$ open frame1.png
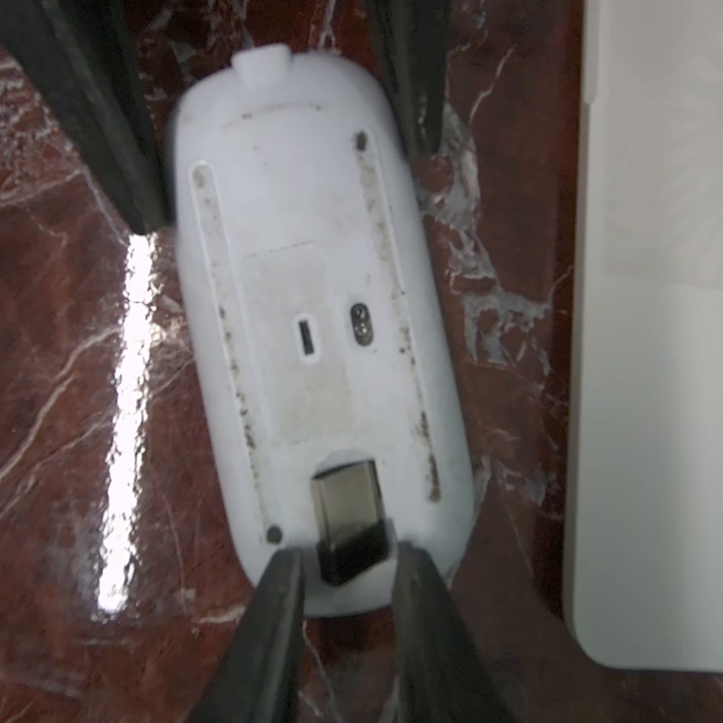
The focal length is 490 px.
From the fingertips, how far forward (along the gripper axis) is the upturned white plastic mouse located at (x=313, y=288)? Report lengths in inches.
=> ~1 inch
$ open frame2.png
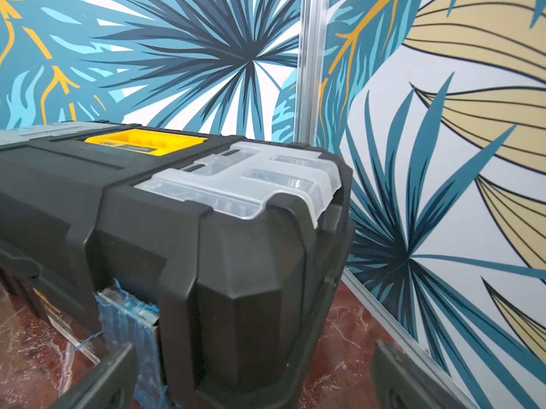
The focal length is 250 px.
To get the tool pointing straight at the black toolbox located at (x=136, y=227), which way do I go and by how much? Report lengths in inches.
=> left: 2 inches / up: 1 inch
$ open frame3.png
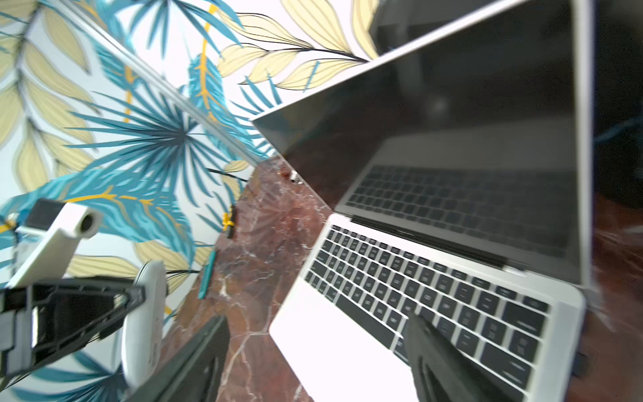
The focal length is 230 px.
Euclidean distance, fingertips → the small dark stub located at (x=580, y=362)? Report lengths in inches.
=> ~8 inches
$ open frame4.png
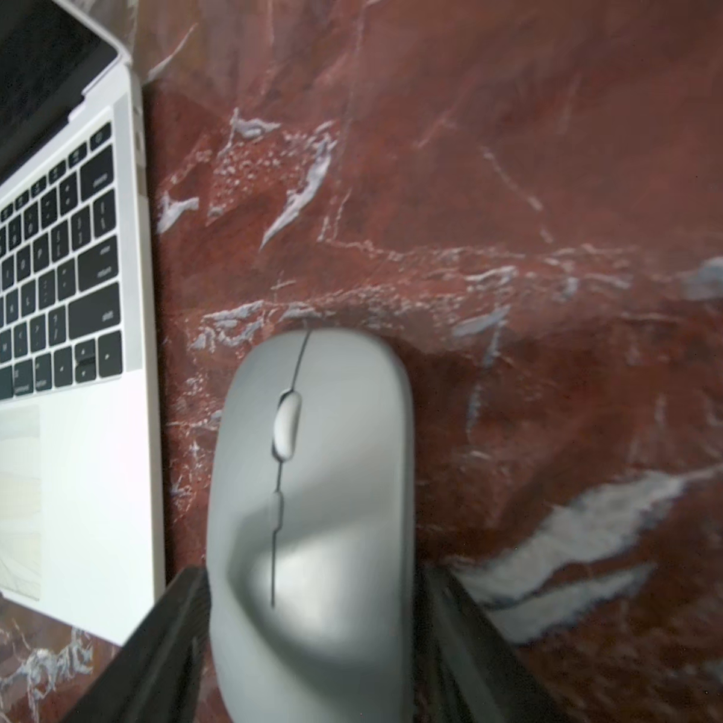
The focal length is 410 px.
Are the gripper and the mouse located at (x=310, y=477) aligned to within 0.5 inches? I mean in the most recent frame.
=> nope
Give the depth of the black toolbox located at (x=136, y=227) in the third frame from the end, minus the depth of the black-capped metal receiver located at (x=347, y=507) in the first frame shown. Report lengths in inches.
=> 1 inch
